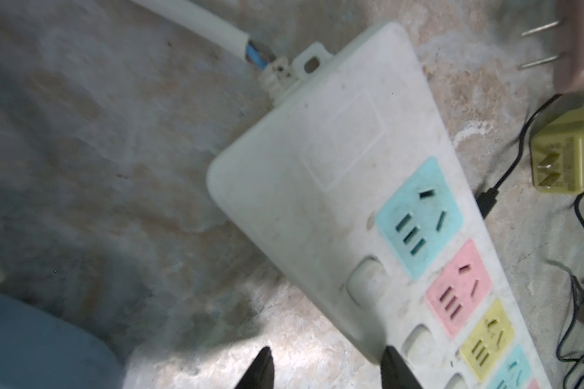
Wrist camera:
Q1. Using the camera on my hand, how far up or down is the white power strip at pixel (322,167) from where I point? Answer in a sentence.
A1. According to the wrist camera, the white power strip at pixel (322,167) sits relative to the claw's center line at 6.8 cm up.

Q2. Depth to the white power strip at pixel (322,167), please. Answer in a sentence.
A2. The range from the camera to the white power strip at pixel (322,167) is 7.4 cm.

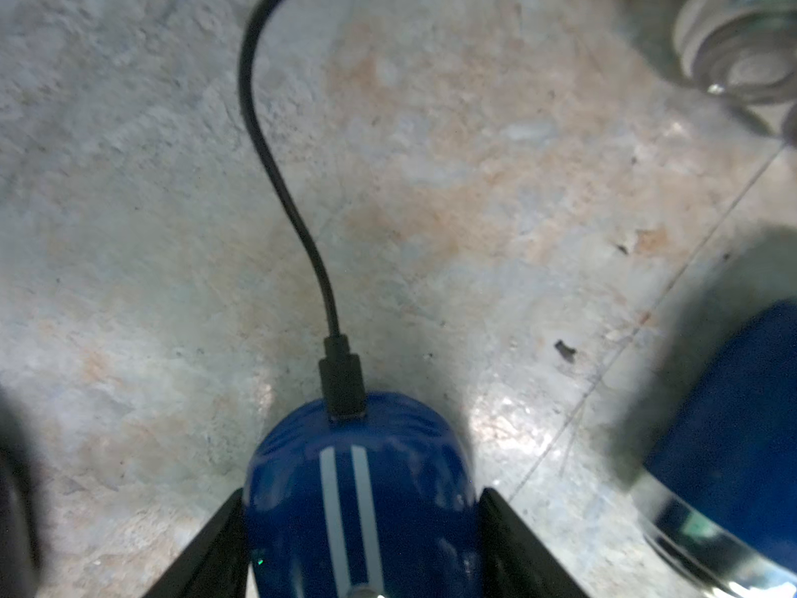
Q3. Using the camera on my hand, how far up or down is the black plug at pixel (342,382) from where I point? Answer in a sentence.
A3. According to the wrist camera, the black plug at pixel (342,382) sits relative to the claw's center line at 3.5 cm up.

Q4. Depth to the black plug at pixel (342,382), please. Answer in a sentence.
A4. The range from the camera to the black plug at pixel (342,382) is 8.4 cm.

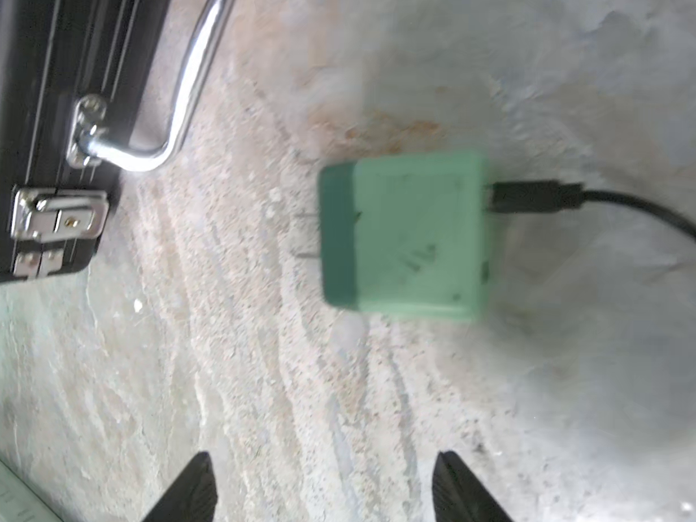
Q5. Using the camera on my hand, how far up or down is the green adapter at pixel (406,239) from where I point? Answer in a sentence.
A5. According to the wrist camera, the green adapter at pixel (406,239) sits relative to the claw's center line at 4.7 cm up.

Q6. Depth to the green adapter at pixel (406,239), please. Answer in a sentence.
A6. The range from the camera to the green adapter at pixel (406,239) is 9.9 cm.

